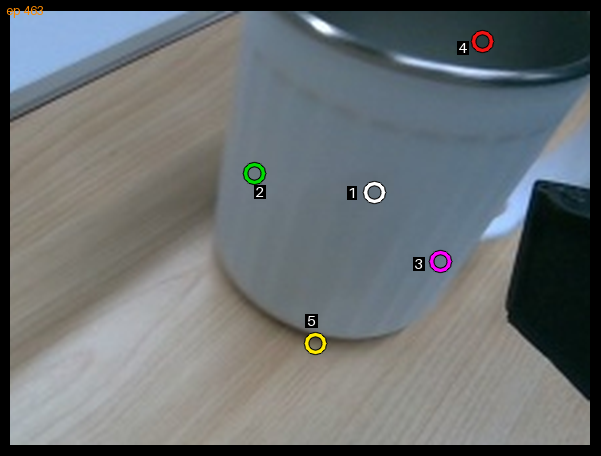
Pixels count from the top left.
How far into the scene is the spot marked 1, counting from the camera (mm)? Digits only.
146

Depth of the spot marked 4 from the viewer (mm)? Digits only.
185

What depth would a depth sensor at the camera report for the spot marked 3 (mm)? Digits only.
171

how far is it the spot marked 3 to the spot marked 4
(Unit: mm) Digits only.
69

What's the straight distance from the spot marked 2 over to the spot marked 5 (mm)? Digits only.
64

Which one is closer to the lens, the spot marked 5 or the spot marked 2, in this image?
spot marked 2

